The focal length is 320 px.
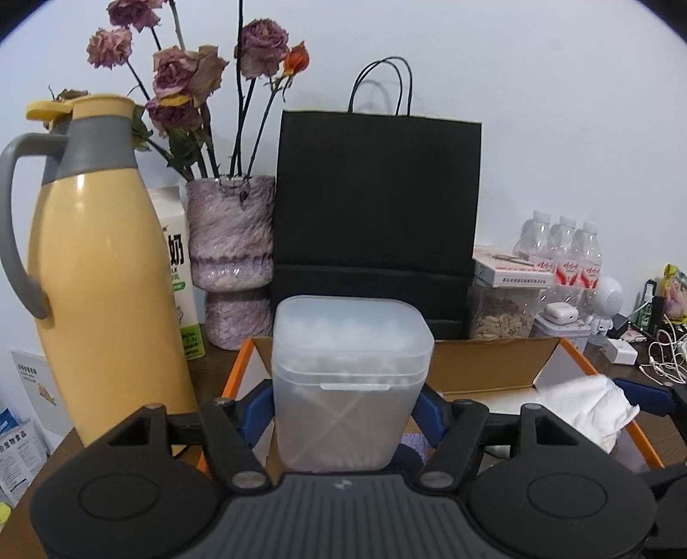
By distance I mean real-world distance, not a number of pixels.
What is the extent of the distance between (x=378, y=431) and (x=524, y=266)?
0.346 metres

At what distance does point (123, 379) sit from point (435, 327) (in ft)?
1.201

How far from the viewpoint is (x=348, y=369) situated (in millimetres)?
110

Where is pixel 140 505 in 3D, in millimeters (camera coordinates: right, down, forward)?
(-40, 38, 44)

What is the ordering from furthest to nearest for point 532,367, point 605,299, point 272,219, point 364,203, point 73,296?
point 605,299 > point 272,219 > point 364,203 > point 532,367 > point 73,296

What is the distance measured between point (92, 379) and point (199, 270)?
0.229 metres

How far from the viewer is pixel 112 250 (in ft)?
0.577

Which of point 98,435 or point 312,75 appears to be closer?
point 98,435

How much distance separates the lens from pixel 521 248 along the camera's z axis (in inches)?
18.80

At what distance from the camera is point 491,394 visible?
313 millimetres

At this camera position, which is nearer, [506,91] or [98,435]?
[98,435]

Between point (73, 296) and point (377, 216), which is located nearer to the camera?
point (73, 296)

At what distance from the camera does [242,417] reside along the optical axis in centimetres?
10.3

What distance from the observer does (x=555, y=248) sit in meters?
0.454

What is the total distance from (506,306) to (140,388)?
43.4 cm

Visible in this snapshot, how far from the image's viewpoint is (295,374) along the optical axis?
0.109 meters

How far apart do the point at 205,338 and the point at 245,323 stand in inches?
3.50

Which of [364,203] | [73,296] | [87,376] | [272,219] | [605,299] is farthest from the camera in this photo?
[605,299]

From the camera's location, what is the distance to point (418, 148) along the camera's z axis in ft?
1.117

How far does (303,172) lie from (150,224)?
206 millimetres

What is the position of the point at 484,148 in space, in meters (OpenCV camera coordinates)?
(0.227, -0.262, 0.430)

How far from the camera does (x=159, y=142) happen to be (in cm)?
34.1

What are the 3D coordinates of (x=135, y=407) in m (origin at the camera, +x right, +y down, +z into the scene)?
(-0.168, 0.077, 0.209)
